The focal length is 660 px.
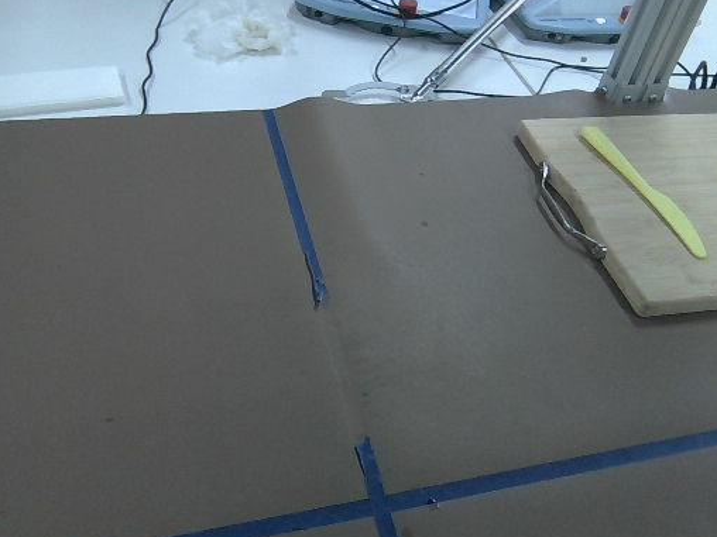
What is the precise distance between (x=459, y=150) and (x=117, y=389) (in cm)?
37.7

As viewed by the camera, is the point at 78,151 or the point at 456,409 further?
the point at 78,151

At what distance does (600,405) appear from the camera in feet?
1.430

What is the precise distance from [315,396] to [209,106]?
20.12 inches

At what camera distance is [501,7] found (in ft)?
3.314

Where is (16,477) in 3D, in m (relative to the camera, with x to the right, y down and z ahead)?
(-0.186, 0.113, 0.357)

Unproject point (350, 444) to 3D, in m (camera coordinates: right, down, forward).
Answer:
(-0.005, 0.105, 0.395)

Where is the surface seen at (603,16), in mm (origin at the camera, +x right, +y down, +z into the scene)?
(402, -415, 1068)

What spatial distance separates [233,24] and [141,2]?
186 mm

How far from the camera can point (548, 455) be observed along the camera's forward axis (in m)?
0.405

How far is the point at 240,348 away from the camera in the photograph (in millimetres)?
433

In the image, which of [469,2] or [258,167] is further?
[469,2]

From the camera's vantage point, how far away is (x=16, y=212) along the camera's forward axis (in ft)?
1.628

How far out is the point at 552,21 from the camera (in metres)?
1.029

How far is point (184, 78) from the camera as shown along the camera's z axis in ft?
2.776

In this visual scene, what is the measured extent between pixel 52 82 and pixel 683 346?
29.12 inches

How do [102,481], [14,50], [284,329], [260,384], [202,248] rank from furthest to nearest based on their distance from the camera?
[14,50] → [202,248] → [284,329] → [260,384] → [102,481]

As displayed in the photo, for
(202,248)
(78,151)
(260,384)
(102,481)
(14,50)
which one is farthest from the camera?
(14,50)

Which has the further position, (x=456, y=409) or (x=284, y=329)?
(x=284, y=329)

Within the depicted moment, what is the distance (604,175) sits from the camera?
58.6cm

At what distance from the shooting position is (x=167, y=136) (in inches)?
23.02

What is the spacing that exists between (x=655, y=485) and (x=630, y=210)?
0.794 ft

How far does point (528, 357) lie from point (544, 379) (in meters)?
0.019
